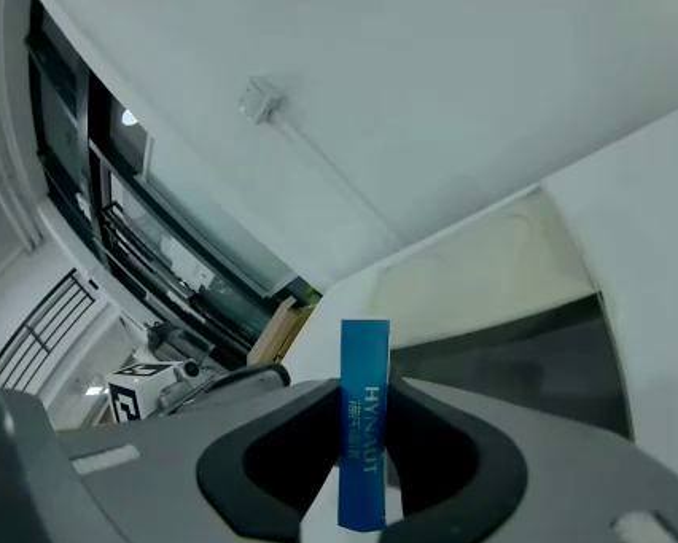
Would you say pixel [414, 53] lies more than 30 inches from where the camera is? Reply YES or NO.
NO
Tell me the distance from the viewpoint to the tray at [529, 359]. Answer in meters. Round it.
0.16 meters
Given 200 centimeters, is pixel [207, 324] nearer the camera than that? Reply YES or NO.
NO
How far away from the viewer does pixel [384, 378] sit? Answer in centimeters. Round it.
10 centimeters
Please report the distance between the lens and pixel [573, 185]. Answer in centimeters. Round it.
26 centimeters
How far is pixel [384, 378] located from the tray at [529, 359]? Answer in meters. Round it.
0.16 meters
